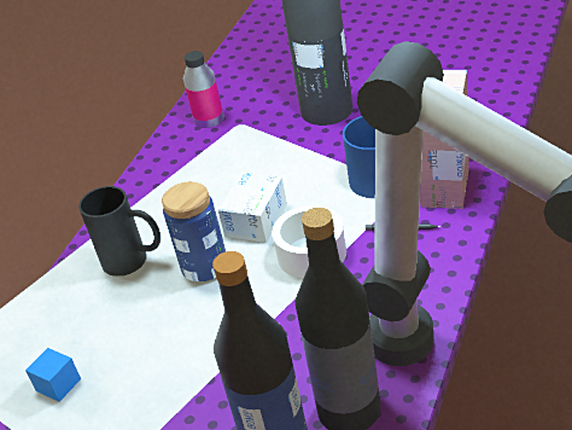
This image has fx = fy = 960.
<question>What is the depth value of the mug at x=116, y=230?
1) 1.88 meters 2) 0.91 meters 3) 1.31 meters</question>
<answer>3)</answer>
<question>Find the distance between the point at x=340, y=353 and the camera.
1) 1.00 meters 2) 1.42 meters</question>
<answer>1)</answer>
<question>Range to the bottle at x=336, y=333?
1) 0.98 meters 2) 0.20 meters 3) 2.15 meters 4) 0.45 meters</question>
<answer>1)</answer>
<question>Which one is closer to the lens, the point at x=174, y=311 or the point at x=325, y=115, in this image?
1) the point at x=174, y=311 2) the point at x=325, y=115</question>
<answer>1)</answer>
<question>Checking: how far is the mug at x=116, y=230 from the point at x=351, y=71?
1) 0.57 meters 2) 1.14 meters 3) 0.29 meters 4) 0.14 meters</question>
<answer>1)</answer>
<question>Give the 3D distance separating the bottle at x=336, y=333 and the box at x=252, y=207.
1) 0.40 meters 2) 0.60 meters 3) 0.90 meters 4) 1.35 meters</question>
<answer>1)</answer>
